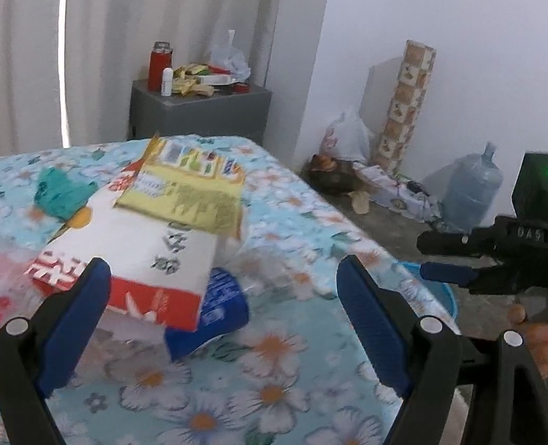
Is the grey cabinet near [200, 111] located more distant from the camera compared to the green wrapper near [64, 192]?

yes

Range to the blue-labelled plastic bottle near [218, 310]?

24.5 centimeters

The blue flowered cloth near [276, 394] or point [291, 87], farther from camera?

point [291, 87]

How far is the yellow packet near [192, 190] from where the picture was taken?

26.0 centimeters

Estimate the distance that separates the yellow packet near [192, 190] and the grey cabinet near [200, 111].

95.4 centimeters

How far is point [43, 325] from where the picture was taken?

6.7 centimeters

